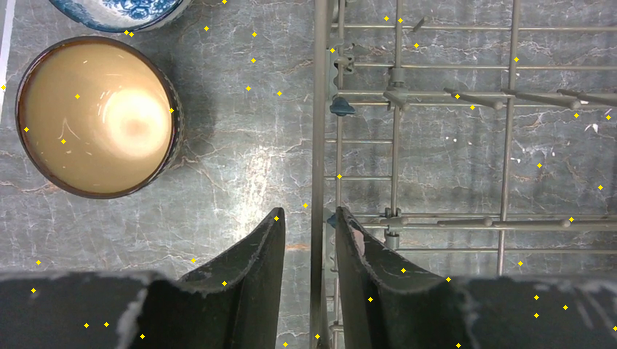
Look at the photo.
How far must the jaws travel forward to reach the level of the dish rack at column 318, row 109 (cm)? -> 1.2 centimeters
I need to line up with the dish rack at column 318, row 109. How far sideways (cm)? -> 0.4 centimeters to the right
